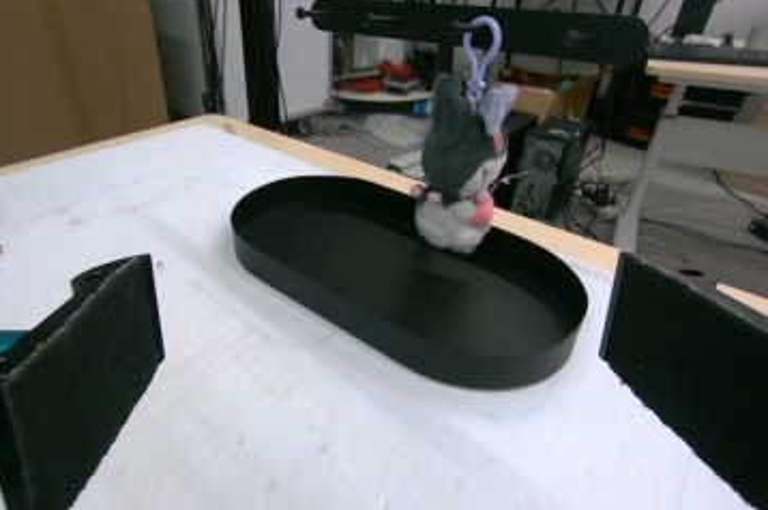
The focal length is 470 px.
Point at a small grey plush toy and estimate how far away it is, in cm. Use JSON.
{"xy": [464, 151], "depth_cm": 32.4}
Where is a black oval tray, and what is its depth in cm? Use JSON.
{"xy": [473, 316], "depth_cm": 33.8}
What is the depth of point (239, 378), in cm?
28.7
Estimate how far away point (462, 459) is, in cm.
24.2
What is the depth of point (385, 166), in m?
2.207
